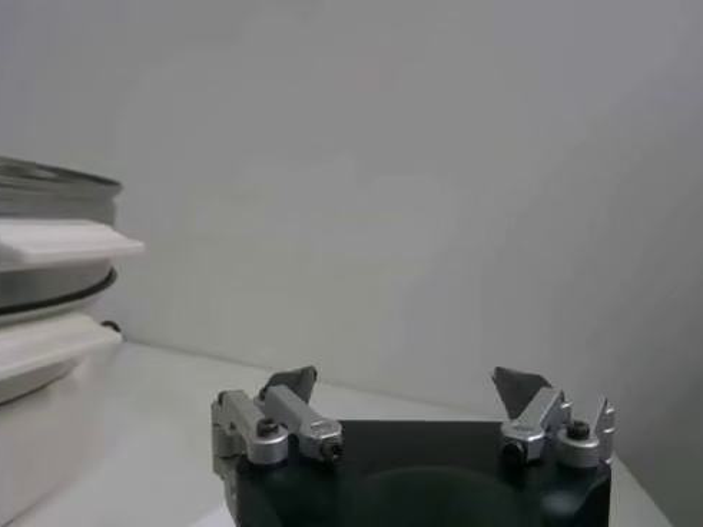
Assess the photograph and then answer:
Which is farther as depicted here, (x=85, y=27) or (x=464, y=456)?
(x=85, y=27)

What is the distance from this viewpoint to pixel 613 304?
53.4 centimetres

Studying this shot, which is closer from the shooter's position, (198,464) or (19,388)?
(19,388)

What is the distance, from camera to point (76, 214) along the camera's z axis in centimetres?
30.7

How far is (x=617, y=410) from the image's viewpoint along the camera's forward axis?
1.808 ft

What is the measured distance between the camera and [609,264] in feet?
1.736

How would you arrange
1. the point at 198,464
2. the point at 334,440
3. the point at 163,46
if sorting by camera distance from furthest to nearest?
1. the point at 163,46
2. the point at 198,464
3. the point at 334,440

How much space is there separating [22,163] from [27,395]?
0.829 feet

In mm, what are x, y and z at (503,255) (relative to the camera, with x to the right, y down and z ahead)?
(180, -9, 550)

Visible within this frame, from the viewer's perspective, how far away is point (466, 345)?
1.881ft

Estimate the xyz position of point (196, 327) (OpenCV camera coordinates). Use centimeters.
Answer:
(-20.1, 8.4, 63.6)

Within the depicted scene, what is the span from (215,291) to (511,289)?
0.373m

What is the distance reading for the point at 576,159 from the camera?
0.520 meters

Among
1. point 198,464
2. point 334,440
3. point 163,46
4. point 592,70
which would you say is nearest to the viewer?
point 334,440

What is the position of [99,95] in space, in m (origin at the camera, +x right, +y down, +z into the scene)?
(-0.328, -0.220, 0.643)

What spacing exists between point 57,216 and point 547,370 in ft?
1.690

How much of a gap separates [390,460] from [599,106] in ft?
1.661

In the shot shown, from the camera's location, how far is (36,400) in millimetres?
311

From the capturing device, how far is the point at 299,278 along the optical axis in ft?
1.974

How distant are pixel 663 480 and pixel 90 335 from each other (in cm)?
63.9

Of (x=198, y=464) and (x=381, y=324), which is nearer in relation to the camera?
(x=198, y=464)

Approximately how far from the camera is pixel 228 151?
616 mm

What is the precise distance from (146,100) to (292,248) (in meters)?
0.272
